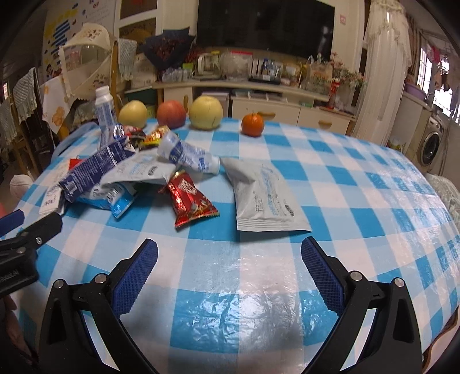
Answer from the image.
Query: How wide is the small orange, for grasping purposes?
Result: 5.0 cm
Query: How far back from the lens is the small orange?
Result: 36.2 cm
